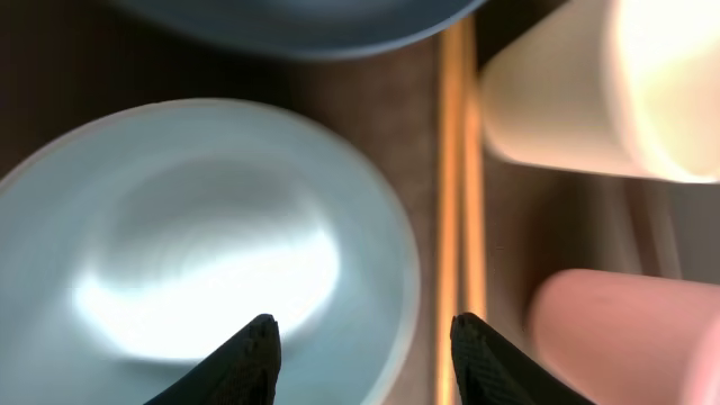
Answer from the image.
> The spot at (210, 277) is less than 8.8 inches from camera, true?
yep
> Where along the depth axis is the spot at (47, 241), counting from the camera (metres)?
The spot at (47, 241) sits about 0.123 metres away.
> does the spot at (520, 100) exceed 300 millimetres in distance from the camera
nope
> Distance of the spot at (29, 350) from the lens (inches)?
It's roughly 4.7 inches from the lens.
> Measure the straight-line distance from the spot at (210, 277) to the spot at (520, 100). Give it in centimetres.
approx 14.2 centimetres
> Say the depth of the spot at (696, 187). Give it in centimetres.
It's 20.1 centimetres away.
